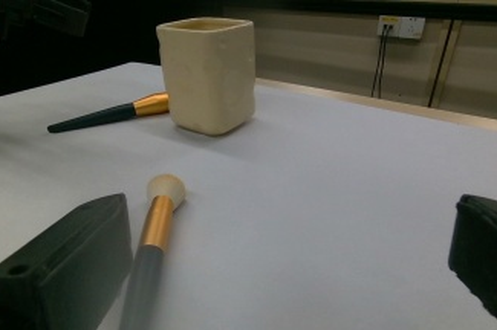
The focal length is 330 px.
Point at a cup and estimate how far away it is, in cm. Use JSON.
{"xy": [207, 43], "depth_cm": 30.8}
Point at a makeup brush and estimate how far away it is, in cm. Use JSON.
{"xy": [165, 190], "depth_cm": 24.1}
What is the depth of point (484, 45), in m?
1.210
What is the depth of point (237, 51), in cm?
33.2
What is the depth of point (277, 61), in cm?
164.3
